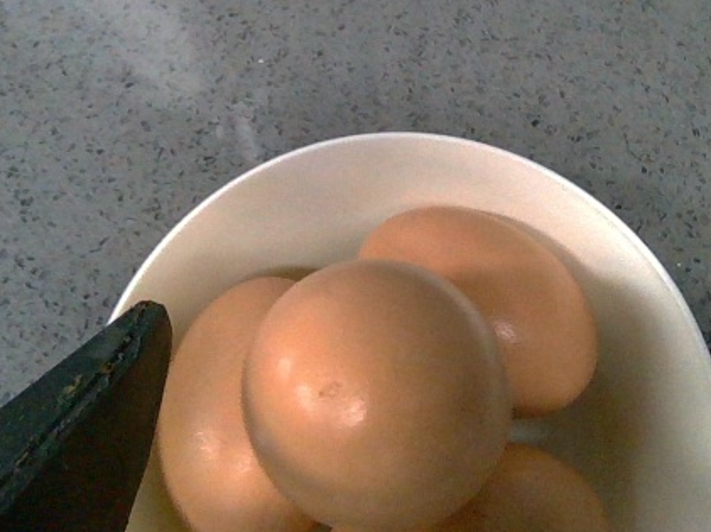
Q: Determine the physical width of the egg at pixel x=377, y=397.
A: around 4.0 cm
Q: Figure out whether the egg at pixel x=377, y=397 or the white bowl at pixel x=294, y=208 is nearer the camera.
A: the egg
